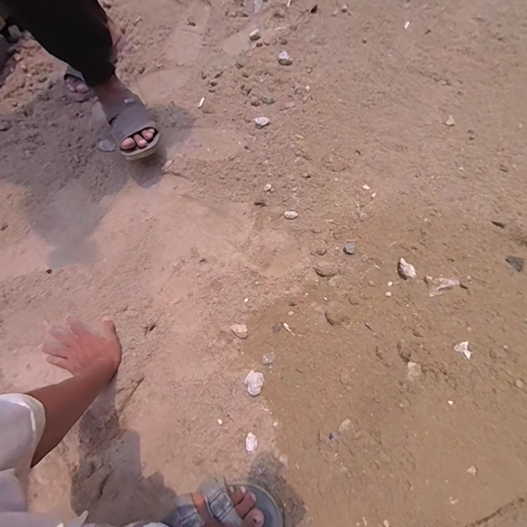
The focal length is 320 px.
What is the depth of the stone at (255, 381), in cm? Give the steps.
Endpoints: (254, 370), (254, 396)
Real size ≈ 4.9 cm
Apparent size = 396 - 370 = 26 px
Depth = focal length * real size / apparent size = 320 * 4.9 / 26 = 60.3 cm
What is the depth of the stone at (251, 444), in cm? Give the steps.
Endpoints: (250, 432), (250, 454)
Real size ≈ 3.9 cm
Apparent size = 454 - 432 = 22 px
Depth = focal length * real size / apparent size = 320 * 3.9 / 22 = 56.7 cm
